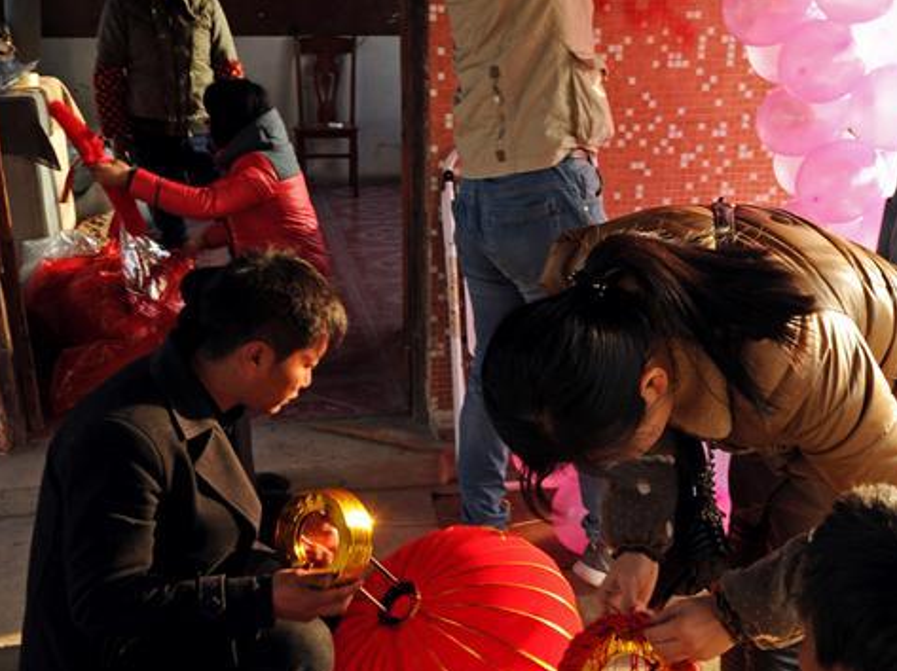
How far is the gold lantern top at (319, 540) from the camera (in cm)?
241.4
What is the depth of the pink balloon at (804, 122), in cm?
358.6
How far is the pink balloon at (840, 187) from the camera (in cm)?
343.8
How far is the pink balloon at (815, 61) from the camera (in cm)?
335.9
